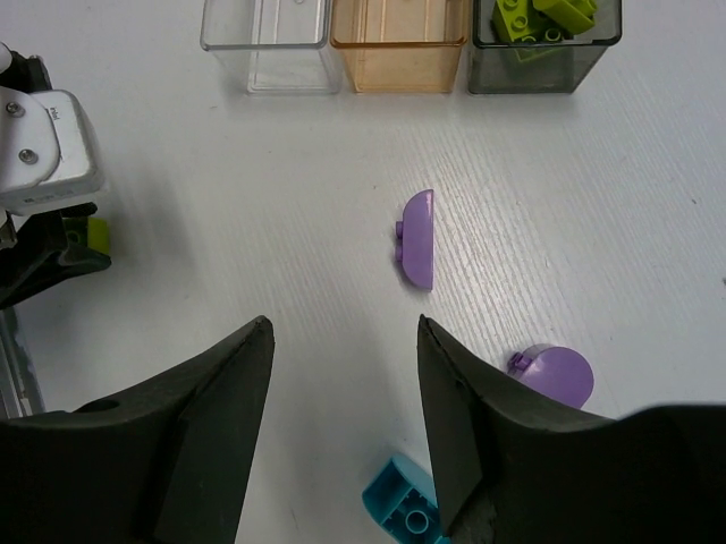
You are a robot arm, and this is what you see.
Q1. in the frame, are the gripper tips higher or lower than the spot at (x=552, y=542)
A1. Higher.

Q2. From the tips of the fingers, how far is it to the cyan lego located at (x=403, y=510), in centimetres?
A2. 16.3cm.

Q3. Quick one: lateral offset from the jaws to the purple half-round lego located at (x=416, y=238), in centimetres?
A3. 3.9cm to the right.

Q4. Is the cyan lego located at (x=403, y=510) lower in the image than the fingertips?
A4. Yes.

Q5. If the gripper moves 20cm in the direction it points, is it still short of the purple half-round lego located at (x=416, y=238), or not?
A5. No.

